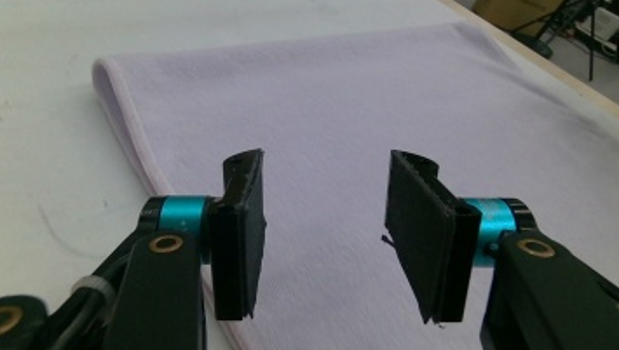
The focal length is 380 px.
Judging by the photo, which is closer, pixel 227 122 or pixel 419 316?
pixel 419 316

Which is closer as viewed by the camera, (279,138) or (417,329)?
(417,329)

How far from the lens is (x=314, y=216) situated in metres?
0.19

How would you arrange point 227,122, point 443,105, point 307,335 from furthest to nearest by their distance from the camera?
point 443,105, point 227,122, point 307,335

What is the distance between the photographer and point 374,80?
29.5 centimetres

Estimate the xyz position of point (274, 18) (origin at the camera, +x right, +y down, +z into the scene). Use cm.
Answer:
(-3.0, -13.4, 31.7)

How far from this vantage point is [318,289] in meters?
0.16

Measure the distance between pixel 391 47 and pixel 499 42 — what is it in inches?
7.11

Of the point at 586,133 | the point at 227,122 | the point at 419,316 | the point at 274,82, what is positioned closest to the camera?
the point at 419,316

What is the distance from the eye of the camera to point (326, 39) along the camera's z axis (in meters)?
0.32

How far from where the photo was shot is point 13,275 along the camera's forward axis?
0.13 m

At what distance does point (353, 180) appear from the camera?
21.4 centimetres

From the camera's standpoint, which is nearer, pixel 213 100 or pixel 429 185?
pixel 429 185

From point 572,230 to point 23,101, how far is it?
32.1 centimetres

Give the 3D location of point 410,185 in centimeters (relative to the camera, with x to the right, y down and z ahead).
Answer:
(2.4, 0.2, 9.2)

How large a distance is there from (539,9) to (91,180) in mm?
2887

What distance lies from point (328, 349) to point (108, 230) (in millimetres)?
99

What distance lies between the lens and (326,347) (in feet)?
0.48

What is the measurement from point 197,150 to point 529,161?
23.5 centimetres

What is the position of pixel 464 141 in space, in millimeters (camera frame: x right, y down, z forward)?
(110, -24, 274)

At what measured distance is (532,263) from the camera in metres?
0.07

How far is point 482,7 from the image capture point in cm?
252.4

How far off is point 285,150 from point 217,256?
14.3cm
